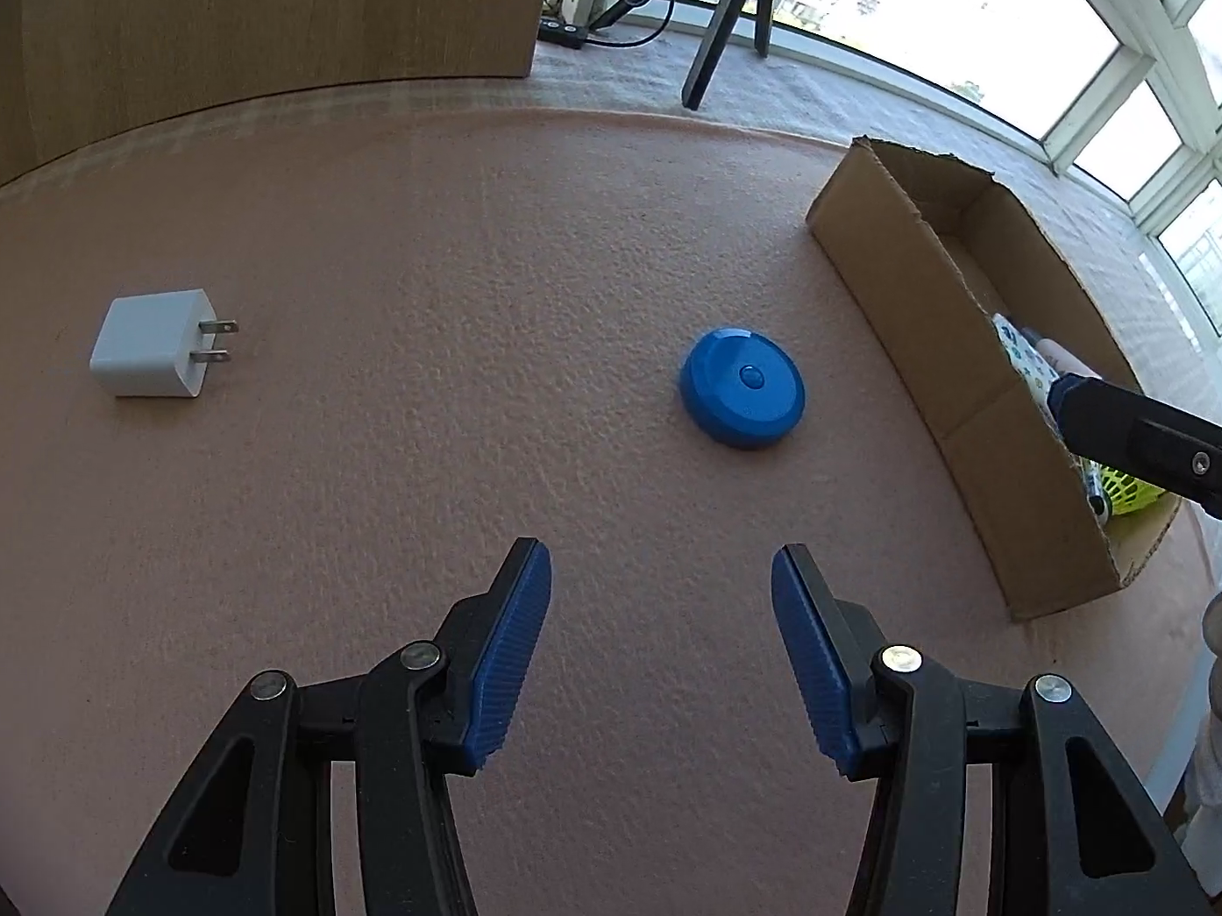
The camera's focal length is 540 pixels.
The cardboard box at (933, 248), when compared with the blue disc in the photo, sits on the right.
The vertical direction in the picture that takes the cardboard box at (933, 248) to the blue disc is down.
